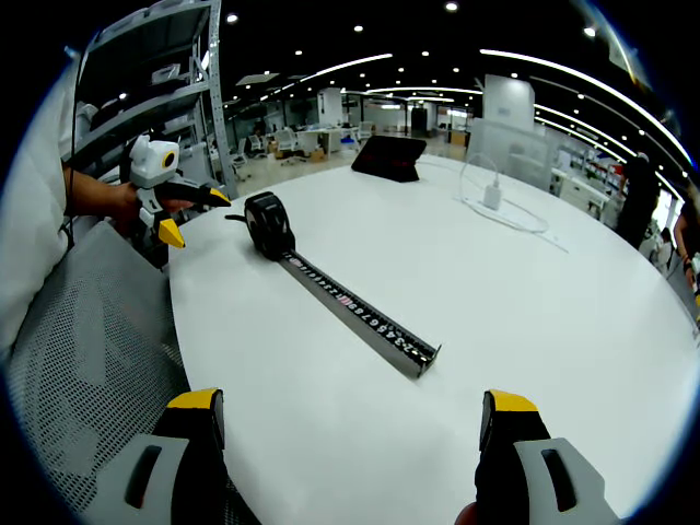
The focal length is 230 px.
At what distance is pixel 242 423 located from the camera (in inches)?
5.34

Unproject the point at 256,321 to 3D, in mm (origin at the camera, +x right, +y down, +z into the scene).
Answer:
(-97, 42, 217)

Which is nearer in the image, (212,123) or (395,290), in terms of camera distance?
(395,290)

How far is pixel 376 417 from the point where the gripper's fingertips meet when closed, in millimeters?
43

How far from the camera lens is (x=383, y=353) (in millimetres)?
184

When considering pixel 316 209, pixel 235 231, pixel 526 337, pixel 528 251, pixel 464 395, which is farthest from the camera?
pixel 316 209

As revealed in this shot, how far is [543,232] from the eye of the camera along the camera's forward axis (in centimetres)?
35.2

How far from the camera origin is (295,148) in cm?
430.5

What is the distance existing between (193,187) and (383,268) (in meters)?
0.324

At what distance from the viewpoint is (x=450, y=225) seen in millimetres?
357

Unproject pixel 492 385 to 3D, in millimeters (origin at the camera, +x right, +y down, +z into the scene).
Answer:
(115, 88, 152)

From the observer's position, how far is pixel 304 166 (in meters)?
3.668

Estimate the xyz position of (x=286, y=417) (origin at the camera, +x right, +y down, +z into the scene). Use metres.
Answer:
(-0.049, 0.102, 0.143)

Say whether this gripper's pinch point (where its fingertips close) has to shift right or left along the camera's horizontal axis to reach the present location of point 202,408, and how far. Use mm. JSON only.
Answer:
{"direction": "left", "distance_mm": 71}

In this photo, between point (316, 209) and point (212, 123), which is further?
point (212, 123)

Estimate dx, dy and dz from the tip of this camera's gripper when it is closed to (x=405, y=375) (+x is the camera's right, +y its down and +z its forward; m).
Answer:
(0.037, 0.014, 0.043)

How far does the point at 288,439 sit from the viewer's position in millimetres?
130

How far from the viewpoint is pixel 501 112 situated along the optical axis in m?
2.985

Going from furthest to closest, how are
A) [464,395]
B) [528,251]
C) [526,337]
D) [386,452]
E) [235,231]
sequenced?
[235,231] → [528,251] → [526,337] → [464,395] → [386,452]

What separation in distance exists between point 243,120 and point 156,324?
20.771 feet

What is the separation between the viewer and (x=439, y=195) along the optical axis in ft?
1.544

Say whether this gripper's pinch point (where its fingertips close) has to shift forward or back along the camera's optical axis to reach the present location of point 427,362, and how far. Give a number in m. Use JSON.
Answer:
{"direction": "forward", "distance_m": 0.037}

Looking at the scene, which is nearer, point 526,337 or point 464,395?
point 464,395

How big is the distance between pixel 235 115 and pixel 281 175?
3.168 metres

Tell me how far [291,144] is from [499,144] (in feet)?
15.021

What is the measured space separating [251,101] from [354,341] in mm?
6612

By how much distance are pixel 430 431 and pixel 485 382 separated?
63mm
